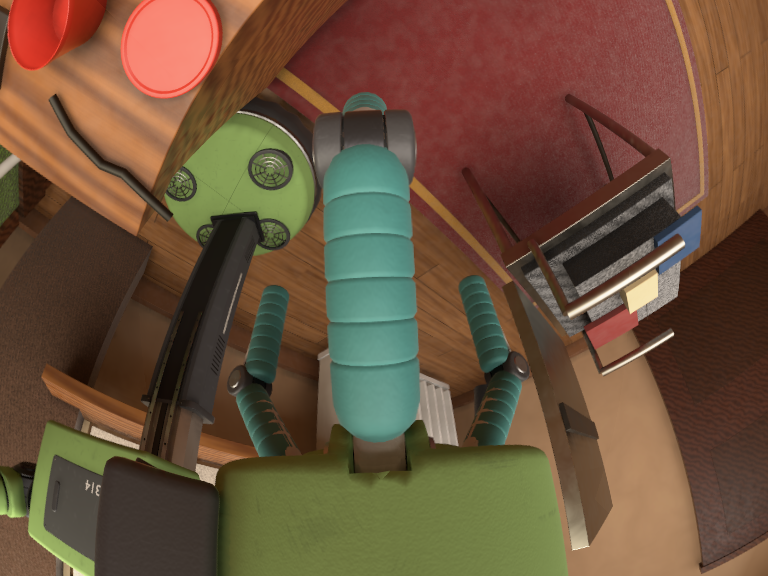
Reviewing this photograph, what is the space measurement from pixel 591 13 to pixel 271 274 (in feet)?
5.76

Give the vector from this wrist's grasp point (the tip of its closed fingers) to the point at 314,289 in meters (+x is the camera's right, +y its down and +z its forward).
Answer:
(-0.352, 0.027, 1.446)

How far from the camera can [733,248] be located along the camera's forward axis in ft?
4.28

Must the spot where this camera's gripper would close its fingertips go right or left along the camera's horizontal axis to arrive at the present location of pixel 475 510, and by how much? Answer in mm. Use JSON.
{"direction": "right", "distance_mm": 18}

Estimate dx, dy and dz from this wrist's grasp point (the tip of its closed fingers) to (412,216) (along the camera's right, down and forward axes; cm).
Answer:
(12.4, -27.8, 114.0)

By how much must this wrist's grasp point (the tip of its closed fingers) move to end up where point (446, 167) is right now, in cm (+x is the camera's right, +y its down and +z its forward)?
(23.6, -42.5, 94.4)

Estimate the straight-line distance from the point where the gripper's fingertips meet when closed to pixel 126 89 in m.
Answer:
0.30

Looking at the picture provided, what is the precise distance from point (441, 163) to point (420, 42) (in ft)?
1.47

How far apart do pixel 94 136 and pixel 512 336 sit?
7.513 feet

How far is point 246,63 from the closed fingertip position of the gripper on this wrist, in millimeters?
390

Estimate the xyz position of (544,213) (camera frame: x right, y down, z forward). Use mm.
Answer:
(718, -333, 1243)

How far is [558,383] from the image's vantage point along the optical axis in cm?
61.0

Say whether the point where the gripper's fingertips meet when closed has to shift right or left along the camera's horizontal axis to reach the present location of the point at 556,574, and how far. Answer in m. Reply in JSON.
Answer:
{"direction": "right", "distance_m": 0.035}

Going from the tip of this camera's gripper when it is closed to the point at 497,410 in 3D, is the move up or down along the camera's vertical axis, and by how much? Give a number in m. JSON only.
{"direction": "down", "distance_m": 0.062}

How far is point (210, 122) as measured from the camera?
39.7 cm

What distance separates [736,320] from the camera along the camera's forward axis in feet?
3.82

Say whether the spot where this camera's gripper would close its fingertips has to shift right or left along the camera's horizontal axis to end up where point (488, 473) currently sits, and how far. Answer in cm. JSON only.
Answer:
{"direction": "right", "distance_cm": 2.1}

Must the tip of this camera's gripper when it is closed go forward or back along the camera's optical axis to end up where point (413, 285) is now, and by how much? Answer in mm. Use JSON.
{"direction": "back", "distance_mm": 86}

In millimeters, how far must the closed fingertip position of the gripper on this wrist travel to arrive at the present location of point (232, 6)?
234

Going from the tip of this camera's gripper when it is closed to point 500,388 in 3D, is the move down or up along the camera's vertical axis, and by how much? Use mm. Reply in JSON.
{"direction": "down", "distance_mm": 57}
